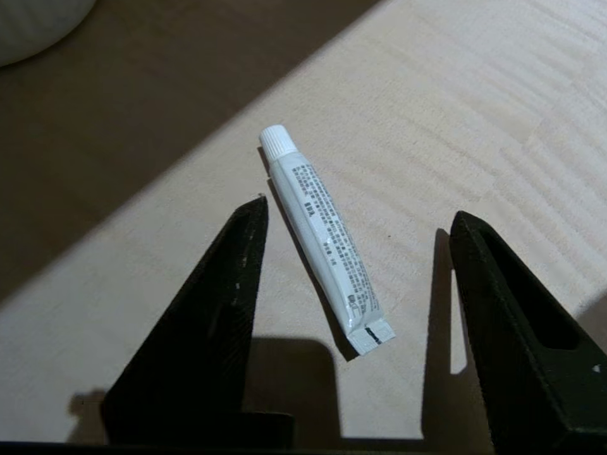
depth from camera for the point at [591, 62]
In meters, please. Return JSON.
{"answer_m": 0.170}
From where this photo was taken, how far away is the point at [421, 172], in meters? Return JSON.
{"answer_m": 0.143}
depth of the point at [387, 253]
In meters, please. Return JSON.
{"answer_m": 0.131}
Give me the range from the camera to the point at [69, 328]. In meters, please. Return JSON.
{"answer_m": 0.114}
I need to know: is the point at [90, 44] over 0.1 meters from the camera? Return JSON.
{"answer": true}
